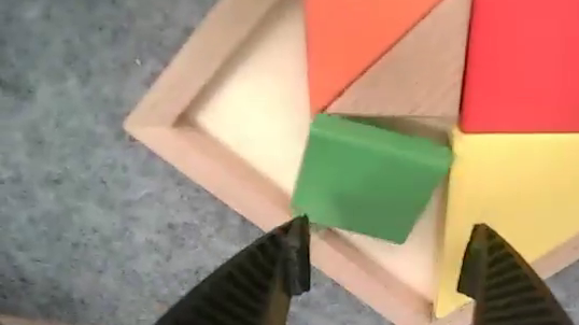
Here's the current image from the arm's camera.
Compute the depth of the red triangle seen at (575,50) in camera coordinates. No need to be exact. The distance between the lens and the red triangle seen at (575,50) is 11cm.
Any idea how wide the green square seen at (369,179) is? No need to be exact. In reality, the green square seen at (369,179) is 3cm wide.
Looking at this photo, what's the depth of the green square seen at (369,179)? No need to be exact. The z-distance from the camera to the green square seen at (369,179) is 12cm.
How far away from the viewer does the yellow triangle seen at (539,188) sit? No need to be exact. In this image, the depth of the yellow triangle seen at (539,188) is roughly 13cm.
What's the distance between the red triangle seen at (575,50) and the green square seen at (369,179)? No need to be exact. The straight-line distance between the red triangle seen at (575,50) and the green square seen at (369,179) is 6cm.
